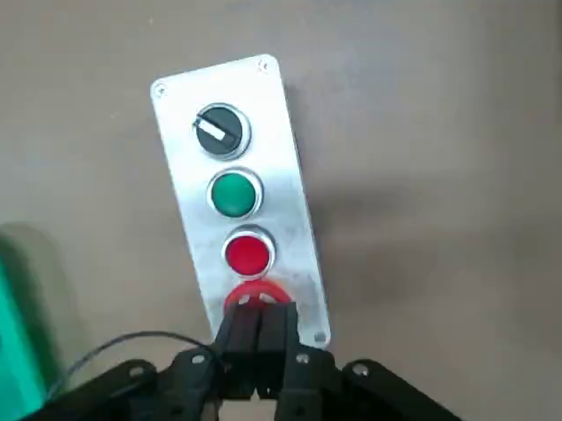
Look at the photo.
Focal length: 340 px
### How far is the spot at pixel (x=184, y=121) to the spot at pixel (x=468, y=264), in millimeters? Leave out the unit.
224

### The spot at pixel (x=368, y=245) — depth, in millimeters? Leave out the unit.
259

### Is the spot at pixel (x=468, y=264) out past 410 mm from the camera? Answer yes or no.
No.

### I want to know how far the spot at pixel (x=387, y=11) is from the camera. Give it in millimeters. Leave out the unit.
229

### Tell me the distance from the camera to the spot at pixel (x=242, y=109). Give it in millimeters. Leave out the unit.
181

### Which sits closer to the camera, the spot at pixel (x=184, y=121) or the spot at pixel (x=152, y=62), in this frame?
spot at pixel (x=184, y=121)

